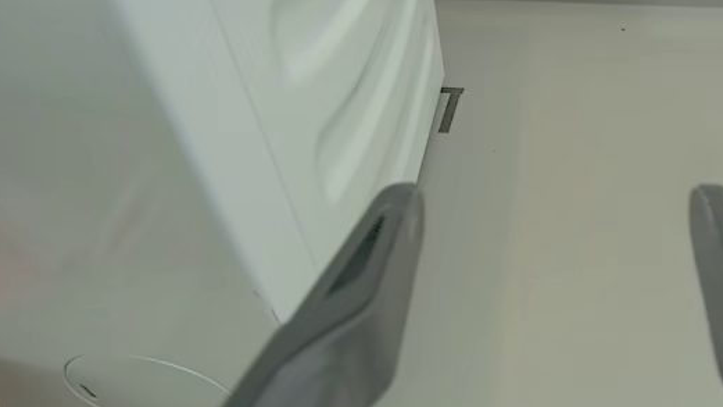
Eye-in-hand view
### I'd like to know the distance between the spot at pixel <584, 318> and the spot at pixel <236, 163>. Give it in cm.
Close to 34.3 cm.

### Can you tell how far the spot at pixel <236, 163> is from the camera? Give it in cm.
The camera is 35.0 cm from the spot at pixel <236, 163>.

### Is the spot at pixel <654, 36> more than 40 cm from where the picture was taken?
Yes

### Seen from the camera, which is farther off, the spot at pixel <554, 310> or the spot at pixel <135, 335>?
Farther: the spot at pixel <554, 310>

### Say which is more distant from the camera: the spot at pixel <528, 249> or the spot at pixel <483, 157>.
the spot at pixel <483, 157>

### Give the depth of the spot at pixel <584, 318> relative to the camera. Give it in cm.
Roughly 55.8 cm.

